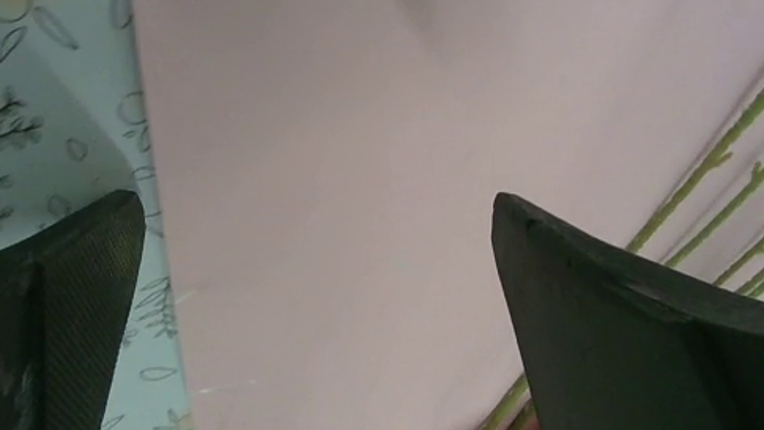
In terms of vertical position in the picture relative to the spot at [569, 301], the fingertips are further up.
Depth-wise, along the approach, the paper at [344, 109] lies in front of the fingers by 35 millimetres.
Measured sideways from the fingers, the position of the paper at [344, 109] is 8 millimetres to the right.
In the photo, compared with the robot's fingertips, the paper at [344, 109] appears higher.
